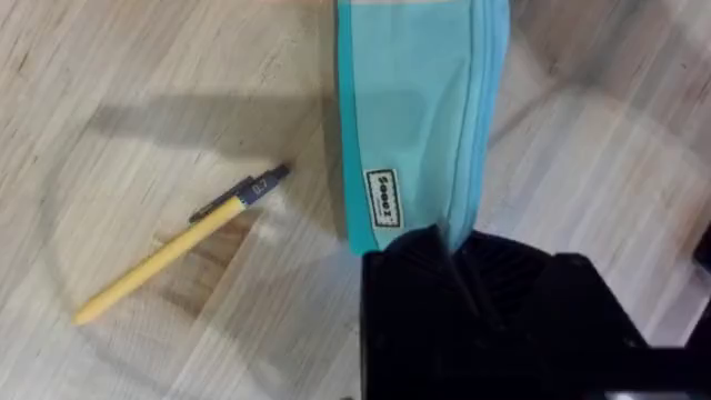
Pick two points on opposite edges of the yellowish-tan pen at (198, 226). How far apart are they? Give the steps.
Real size ≈ 14.5 cm
Endpoints: (73, 319), (282, 165)
Size in pixels = √((282 − 73)² + (319 − 165)²) = 260 px
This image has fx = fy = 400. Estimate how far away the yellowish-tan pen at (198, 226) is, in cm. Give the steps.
Depth = focal length × real size / size in pixels = 400 × 14.5 / 260 = 22.3 cm
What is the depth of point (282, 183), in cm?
25.0
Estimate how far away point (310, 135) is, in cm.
25.1
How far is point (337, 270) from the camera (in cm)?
26.3
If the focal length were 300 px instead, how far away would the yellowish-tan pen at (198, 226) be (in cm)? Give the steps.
Depth = focal length × real size / size in pixels = 300 × 14.5 / 260 = 16.7 cm
